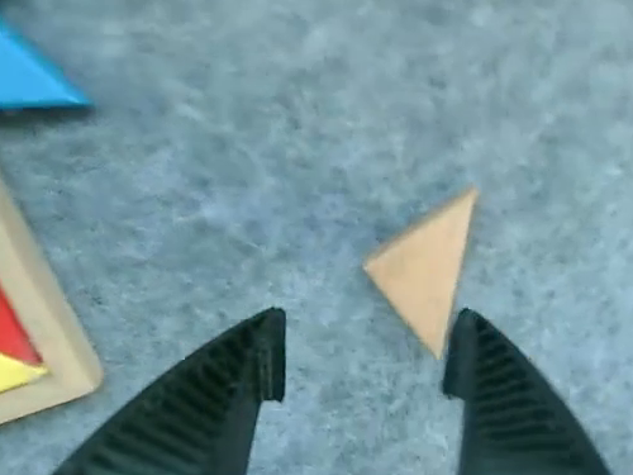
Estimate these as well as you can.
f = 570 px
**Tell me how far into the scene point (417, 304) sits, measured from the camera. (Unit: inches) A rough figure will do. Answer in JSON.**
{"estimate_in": 6}

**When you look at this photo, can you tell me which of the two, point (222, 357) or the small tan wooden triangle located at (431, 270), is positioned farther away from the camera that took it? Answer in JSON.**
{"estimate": "small tan wooden triangle located at (431, 270)"}

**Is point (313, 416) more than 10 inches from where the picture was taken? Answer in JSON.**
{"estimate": false}

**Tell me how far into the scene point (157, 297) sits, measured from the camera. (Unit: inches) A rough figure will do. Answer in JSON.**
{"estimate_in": 6}

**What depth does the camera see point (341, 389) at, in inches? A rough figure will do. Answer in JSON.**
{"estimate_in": 7}

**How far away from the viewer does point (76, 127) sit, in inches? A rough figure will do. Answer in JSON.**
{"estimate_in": 6}

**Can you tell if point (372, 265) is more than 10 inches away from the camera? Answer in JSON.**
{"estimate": false}

